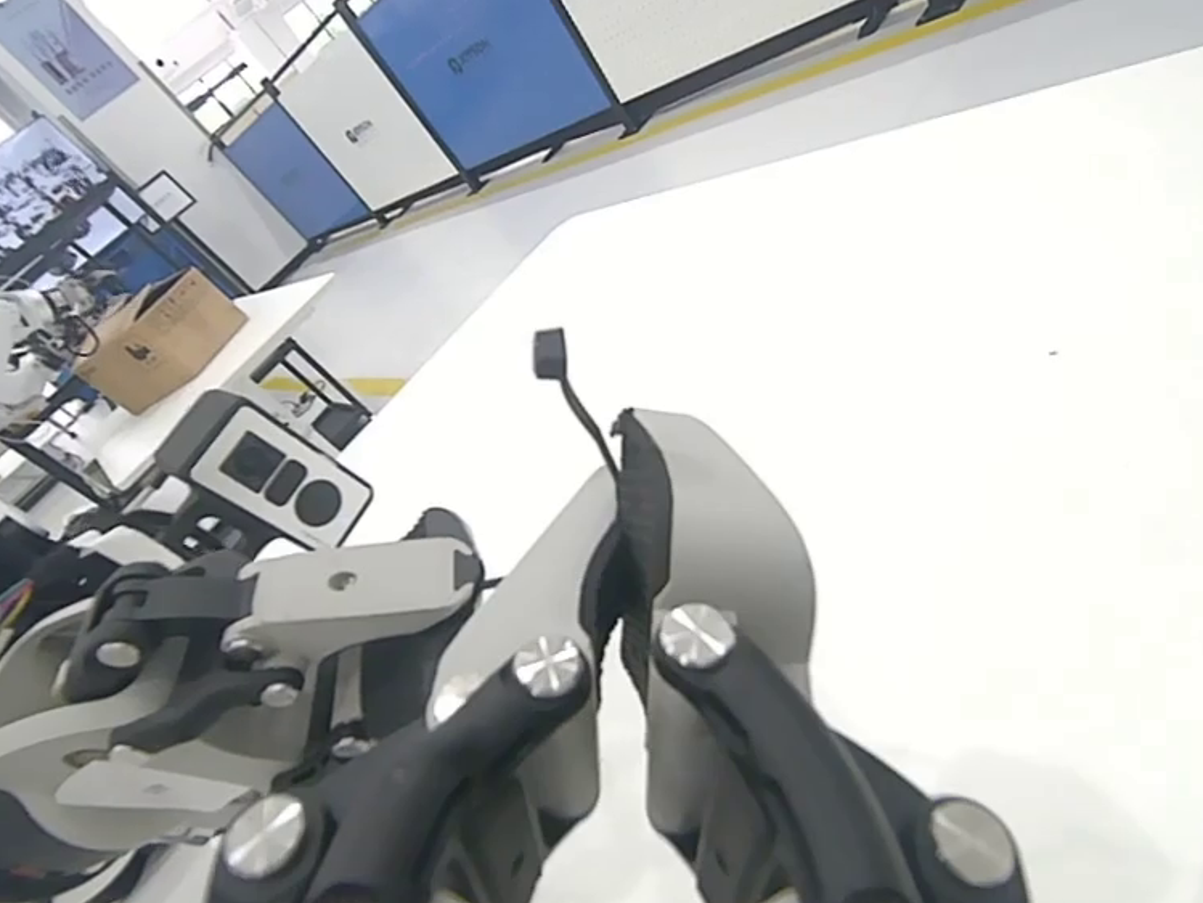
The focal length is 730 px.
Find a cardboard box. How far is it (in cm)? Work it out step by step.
Pixel: (158, 339)
Edges: (103, 393), (212, 284)
Apparent size = sqrt((212 - 103)^2 + (393 - 284)^2) = 154 px
Physical size: about 35.0 cm
Depth = focal length * physical size / apparent size = 730 * 35.0 / 154 = 165.9 cm
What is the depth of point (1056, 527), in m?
0.238
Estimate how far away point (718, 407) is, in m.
0.385
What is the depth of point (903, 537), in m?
0.270
